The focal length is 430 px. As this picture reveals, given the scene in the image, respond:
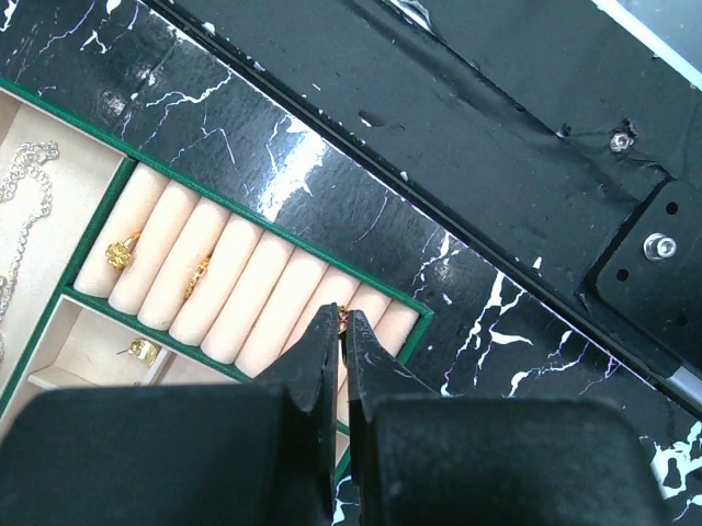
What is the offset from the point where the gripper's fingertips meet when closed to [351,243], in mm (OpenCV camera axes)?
(1, -31, 60)

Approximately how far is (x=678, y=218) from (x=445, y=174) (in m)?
0.122

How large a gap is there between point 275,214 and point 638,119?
0.600 feet

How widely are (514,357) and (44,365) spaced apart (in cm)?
22.7

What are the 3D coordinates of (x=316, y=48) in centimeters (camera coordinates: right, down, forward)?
(-1.7, -10.2, 19.9)

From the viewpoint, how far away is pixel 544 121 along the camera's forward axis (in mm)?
204

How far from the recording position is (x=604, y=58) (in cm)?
20.3

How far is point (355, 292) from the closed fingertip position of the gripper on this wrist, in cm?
4.8

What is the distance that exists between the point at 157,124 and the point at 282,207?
0.230ft

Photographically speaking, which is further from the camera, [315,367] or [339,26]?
[339,26]

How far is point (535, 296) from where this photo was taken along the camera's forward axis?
217mm

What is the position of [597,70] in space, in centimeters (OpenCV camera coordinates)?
(11.8, -9.5, 20.4)

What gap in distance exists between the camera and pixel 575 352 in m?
0.221

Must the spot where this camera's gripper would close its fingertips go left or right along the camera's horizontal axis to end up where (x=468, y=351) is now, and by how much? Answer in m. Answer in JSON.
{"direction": "right", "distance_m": 0.061}

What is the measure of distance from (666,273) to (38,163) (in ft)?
1.017

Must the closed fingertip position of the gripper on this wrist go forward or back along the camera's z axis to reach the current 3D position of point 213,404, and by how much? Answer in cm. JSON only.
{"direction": "back", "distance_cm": 11.0}

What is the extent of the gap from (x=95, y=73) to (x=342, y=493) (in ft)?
0.778

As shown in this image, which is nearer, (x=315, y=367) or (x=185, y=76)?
(x=315, y=367)

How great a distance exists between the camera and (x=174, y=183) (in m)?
0.185

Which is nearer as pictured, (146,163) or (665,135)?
(146,163)

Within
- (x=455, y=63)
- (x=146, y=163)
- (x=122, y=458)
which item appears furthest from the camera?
(x=455, y=63)

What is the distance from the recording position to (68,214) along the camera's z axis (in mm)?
198

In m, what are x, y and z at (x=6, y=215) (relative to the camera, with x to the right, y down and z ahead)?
(-0.161, -0.024, 0.196)

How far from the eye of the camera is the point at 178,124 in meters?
0.200

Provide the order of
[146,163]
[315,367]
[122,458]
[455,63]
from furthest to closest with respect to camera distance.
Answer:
1. [455,63]
2. [146,163]
3. [315,367]
4. [122,458]

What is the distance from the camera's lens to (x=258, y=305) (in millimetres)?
194

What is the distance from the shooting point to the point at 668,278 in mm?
217
